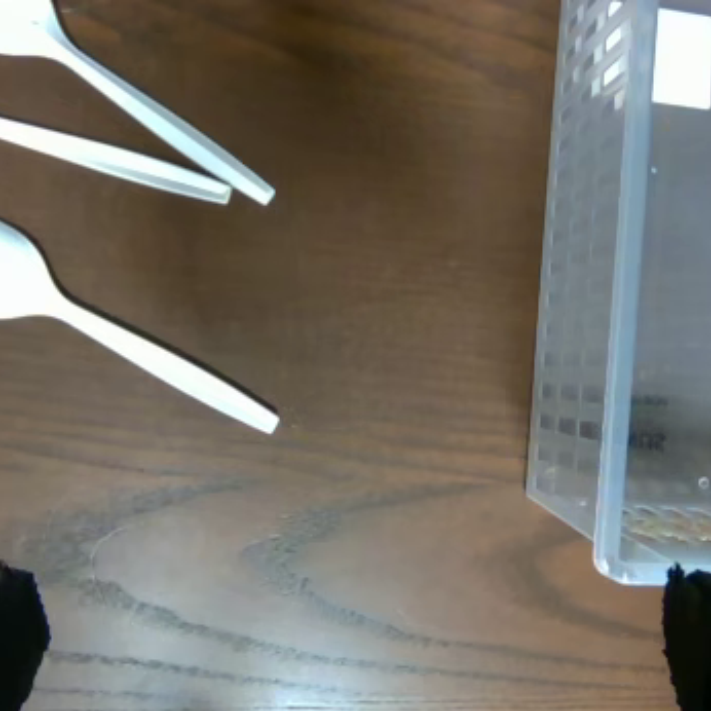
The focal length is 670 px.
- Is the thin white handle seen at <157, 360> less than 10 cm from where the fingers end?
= No.
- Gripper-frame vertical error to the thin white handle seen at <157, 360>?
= 4.6 cm down.
